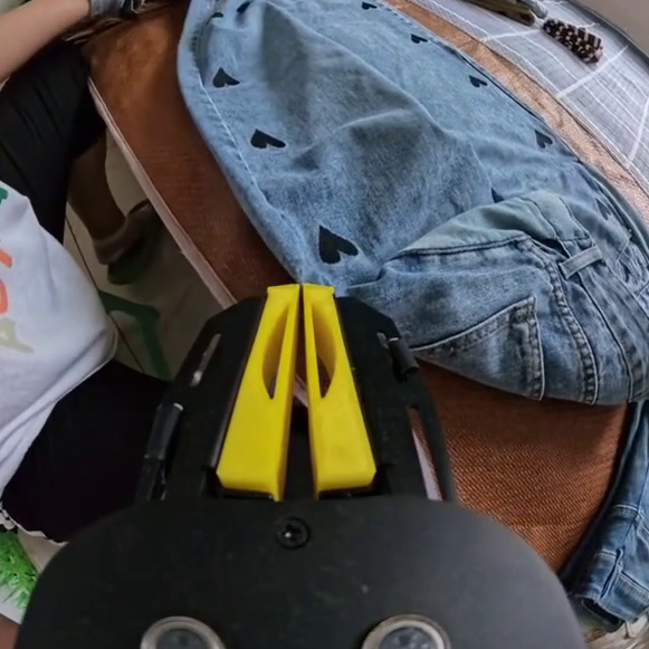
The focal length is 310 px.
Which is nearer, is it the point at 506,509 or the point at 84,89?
the point at 506,509

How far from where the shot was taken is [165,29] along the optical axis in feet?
1.39

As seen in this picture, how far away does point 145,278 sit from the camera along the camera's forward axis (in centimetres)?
105.0

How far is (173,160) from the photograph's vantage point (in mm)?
363

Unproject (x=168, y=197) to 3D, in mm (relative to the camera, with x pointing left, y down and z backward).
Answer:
(201, -160, -350)

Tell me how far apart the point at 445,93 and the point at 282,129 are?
329 millimetres

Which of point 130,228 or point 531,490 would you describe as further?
point 130,228

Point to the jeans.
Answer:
(401, 197)

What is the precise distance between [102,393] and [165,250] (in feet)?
2.85

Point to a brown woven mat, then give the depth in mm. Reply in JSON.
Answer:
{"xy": [503, 454], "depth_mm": 313}

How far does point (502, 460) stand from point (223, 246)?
15.85 inches

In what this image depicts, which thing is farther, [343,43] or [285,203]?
[343,43]

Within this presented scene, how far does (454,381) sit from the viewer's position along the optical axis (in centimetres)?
32.1

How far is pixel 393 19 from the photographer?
51.3 centimetres

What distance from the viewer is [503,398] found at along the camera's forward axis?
31.9 centimetres

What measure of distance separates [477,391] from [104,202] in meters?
0.99

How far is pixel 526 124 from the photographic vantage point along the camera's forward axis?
45.3cm

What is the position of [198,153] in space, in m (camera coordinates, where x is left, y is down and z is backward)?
(0.173, -0.229, -0.366)

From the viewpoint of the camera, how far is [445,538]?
0.156 feet
